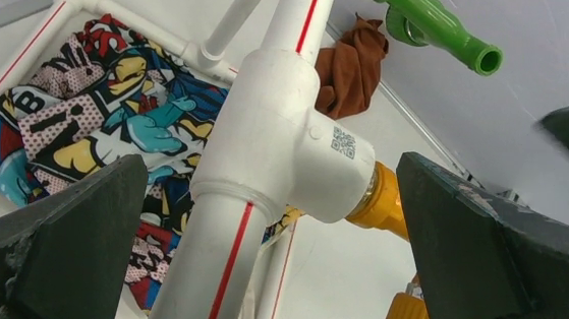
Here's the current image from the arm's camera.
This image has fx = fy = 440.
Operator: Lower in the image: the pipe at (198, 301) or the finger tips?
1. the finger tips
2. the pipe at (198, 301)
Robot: 2
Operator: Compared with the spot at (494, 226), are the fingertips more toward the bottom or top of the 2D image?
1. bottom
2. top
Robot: 2
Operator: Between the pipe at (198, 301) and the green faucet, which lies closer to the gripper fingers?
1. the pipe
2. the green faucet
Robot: 1
